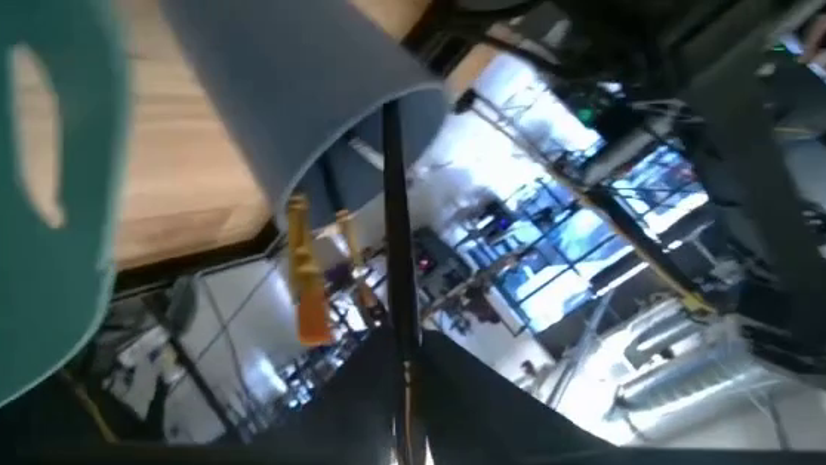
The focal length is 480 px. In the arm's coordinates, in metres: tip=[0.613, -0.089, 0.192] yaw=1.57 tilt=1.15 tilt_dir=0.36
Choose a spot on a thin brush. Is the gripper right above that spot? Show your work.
Thin brush: pixel (397, 219)
Spot straight below the gripper: above the picture
Gap right in the picture ≈ 0.016 m
Gap up in the picture ≈ -0.004 m
Picture right, in the arm's axes = (cos(yaw), sin(yaw)) = (cos(1.57), sin(1.57)) = (0.001, 1.000)
Picture up, in the arm's axes = (-sin(yaw), cos(yaw)) = (-1.000, 0.001)
Move = gap right × picture right + gap up × picture up = 0.016 × (0.001, 1.000) + (-0.004) × (-1.000, 0.001) = (0.004, 0.016) m
Goal = tip + move = (0.613, -0.089) + (0.004, 0.016) = (0.617, -0.073) m
Length of the move = √(0.004² + 0.016²) = 0.016 m
Lined up (within 0.02 m)? 0.016 < 0.02, so yes
